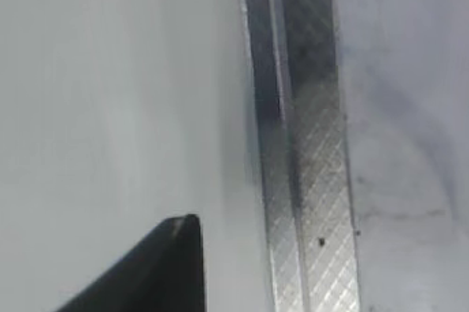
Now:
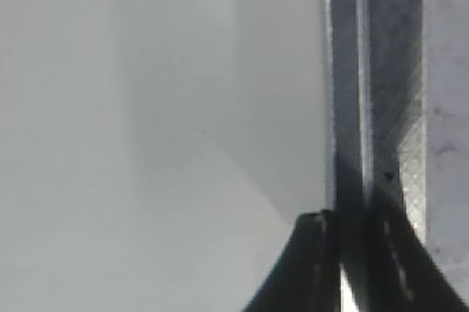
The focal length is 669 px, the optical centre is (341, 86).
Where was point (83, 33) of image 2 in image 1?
[48, 122]
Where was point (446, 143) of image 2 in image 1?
[370, 209]
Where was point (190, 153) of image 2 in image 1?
[143, 226]
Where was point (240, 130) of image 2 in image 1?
[188, 203]
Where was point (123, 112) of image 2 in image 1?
[83, 191]
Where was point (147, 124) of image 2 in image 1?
[105, 201]
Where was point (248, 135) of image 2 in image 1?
[195, 208]
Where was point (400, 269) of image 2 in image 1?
on the gripper
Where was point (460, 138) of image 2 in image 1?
[382, 204]
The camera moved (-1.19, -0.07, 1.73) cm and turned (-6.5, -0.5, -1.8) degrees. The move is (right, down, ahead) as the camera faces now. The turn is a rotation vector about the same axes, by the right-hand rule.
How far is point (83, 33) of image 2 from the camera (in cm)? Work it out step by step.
In image 1: (48, 122)
Lens distortion: small
Corrected for the turn = (48, 122) rotated by (6.5, 0.5, 1.8) degrees = (55, 37)
Shift in x = 55 - 83 = -28 px
Pixels from centre = 55 - 341 = -286 px
Depth = (focal length · move right - pixels from centre · move ahead) / shift = (669 · (-1.19) - (-286) · 1.73) / (-28) = (-796.11 - (-494.78)) / (-28) = -301.33 / (-28) = 10.8 cm
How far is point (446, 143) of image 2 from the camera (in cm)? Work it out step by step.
In image 1: (370, 209)
Lens distortion: small
Corrected for the turn = (370, 209) rotated by (6.5, 0.5, 1.8) degrees = (373, 133)
Shift in x = 373 - 446 = -73 px
Pixels from centre = 373 - 341 = 32 px
Depth = (focal length · move right - pixels from centre · move ahead) / shift = (669 · (-1.19) - 32 · 1.73) / (-73) = (-796.11 - 55.36) / (-73) = -851.47 / (-73) = 11.7 cm
